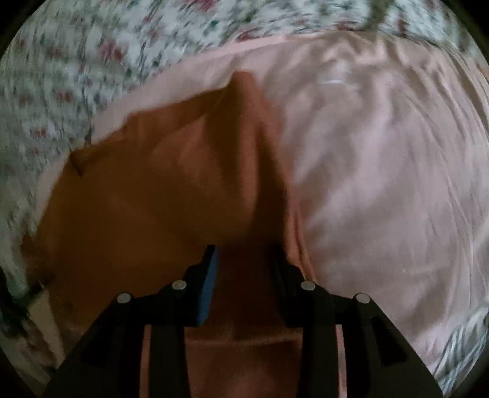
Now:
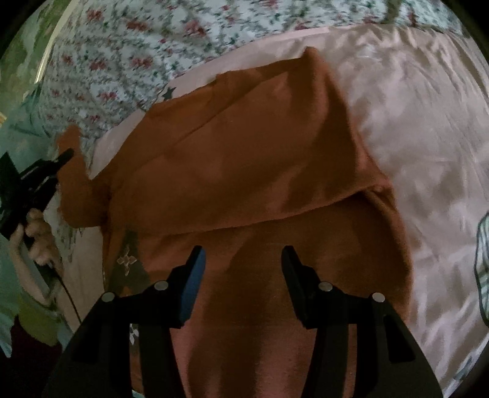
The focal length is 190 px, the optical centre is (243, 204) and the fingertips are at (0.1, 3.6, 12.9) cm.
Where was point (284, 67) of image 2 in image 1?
[204, 106]
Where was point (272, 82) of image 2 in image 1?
[185, 132]
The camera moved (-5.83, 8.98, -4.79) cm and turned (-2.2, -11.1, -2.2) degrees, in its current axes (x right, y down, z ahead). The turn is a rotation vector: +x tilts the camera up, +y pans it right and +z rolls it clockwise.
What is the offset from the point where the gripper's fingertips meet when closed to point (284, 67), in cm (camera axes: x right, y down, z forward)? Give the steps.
Same point in image 1: (204, 106)
Lens distortion: too large to triangulate
Depth by eye ≈ 20.2 cm
Right of the camera ≈ 5.6 cm
Down from the camera ≈ -18.5 cm
From the fingertips = (right, down, depth) - fingertips = (5.6, -18.5, 20.2) - (0.1, 3.6, 12.9) = (5.5, -22.1, 7.3) cm
Would closing now pinch that exact spot? no
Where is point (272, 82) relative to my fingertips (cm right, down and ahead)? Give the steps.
Same point in image 1: (185, 132)
Lens distortion: too large to triangulate
Depth by eye ≈ 20.2 cm
Right of the camera ≈ 3.7 cm
Down from the camera ≈ -15.6 cm
From the fingertips = (right, down, depth) - fingertips = (3.7, -15.6, 20.2) - (0.1, 3.6, 12.9) = (3.6, -19.2, 7.3) cm
Would closing now pinch that exact spot? no
